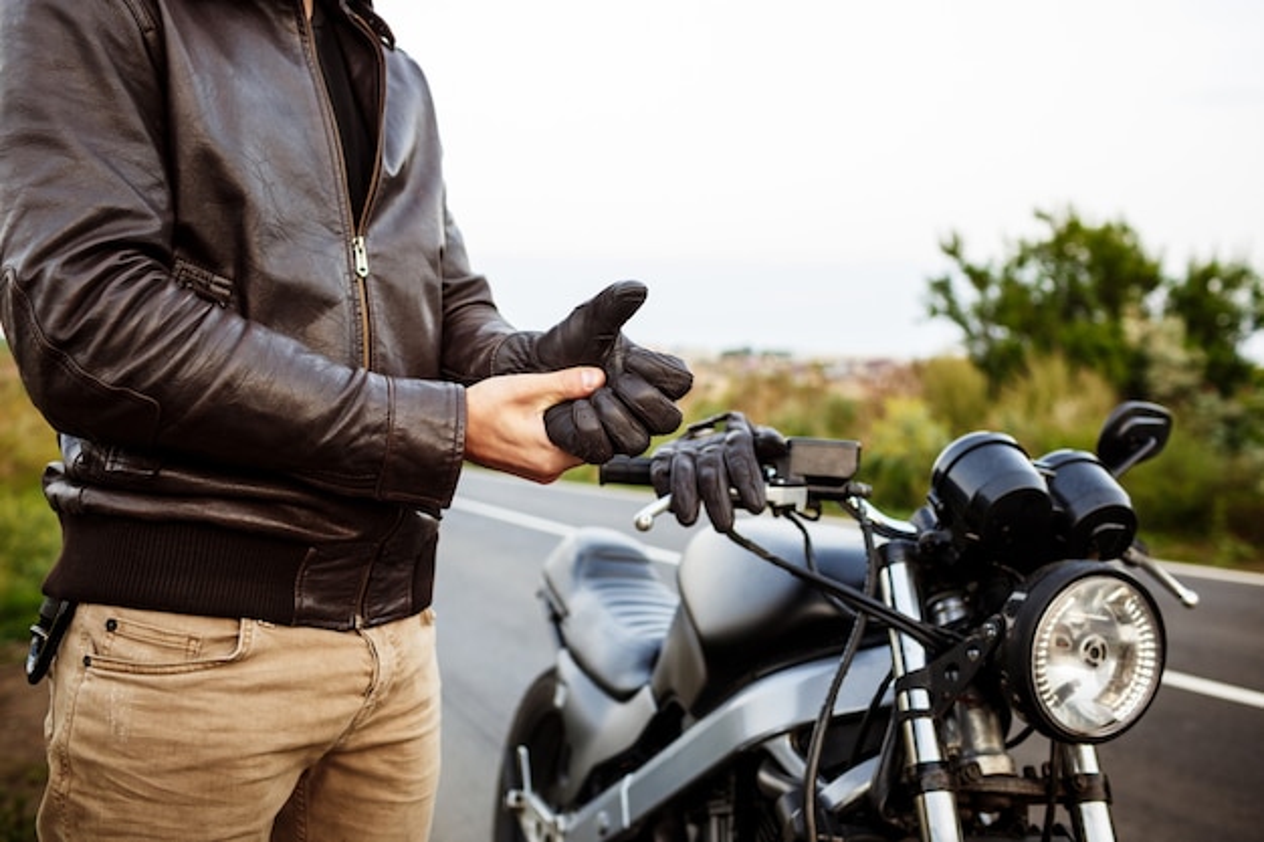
In this picture, how far from the camera is the jacket cuff located at (x=423, y=443)? Reply in plain English.
Answer: Seen from the camera, the jacket cuff located at (x=423, y=443) lies at a depth of 1.46 m.
How much further from the lens than the chrome headlight rim located at (x=1091, y=649) is the fuel tank located at (x=754, y=608)? Reply in plain English.
Answer: Measured from the camera, the fuel tank located at (x=754, y=608) sits behind the chrome headlight rim located at (x=1091, y=649) by 0.41 m.
For this image, determine the depth of the spot at (x=370, y=162). Reply in plain English.
Answer: The picture puts the spot at (x=370, y=162) at a depth of 1.64 m.
